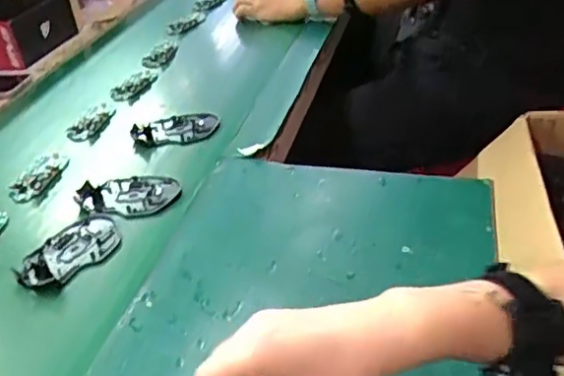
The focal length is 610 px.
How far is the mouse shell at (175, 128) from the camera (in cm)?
80.5
